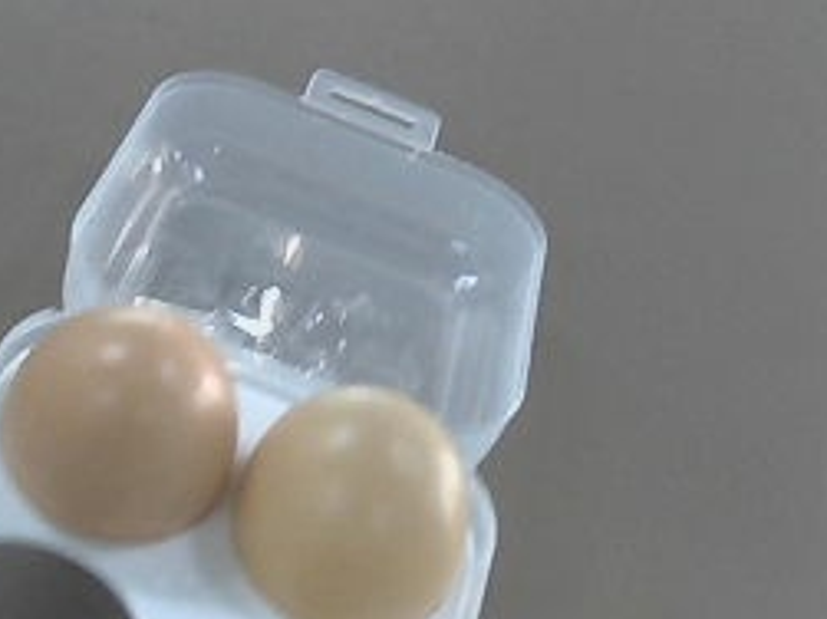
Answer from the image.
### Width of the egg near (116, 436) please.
Around 4.1 cm.

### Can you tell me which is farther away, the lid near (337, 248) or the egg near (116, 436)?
The lid.

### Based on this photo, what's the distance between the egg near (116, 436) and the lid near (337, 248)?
Around 14.2 cm.

